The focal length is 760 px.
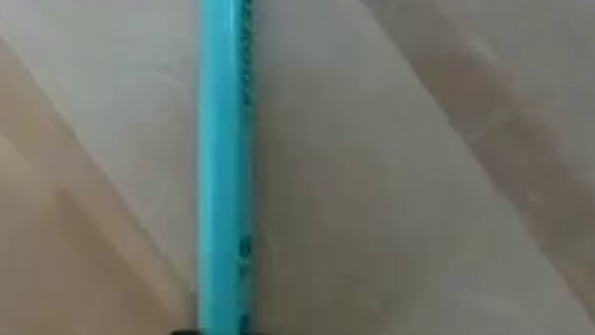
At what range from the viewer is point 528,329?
93 millimetres

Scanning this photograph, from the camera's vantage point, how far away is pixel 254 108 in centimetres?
8.6

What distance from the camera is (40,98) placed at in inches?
3.23

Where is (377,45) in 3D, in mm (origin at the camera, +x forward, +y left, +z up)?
(87, -8, 13)

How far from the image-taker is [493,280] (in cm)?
9.2

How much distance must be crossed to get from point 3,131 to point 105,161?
1.2cm

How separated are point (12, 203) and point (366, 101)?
42 mm

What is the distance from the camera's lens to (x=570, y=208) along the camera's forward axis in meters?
0.092

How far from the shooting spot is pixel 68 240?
0.084 m

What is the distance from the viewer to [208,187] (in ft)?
0.280

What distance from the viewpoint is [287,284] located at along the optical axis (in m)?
0.088

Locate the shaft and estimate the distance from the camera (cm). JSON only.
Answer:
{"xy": [224, 308], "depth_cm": 8.7}

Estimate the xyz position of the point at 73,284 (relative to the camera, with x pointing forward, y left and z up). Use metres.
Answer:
(0.084, 0.026, -0.014)

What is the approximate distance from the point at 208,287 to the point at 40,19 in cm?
3.6
